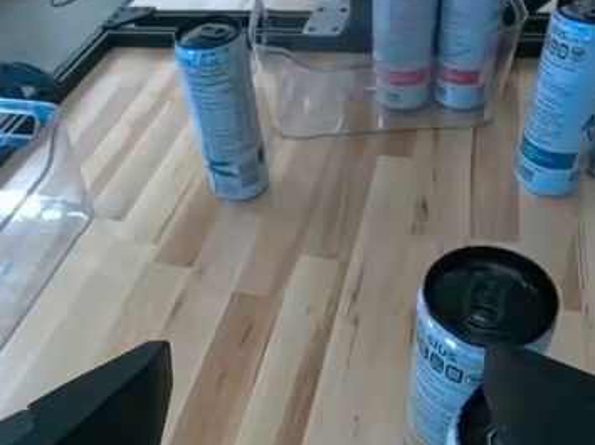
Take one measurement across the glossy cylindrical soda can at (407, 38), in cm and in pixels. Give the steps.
Physical span ≈ 5.7 cm
Opposite edges: (373, 38), (432, 38)
Span in the image = 432 − 373 = 59 px
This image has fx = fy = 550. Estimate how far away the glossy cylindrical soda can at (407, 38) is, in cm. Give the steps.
Distance from the camera = focal length × physical span / span in the image = 550 × 5.7 / 59 = 53.1 cm
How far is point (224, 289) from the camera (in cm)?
45.0
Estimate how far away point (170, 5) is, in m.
0.823
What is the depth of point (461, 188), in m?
0.497
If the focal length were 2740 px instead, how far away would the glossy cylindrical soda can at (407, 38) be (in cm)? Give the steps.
Distance from the camera = focal length × physical span / span in the image = 2740 × 5.7 / 59 = 264.7 cm
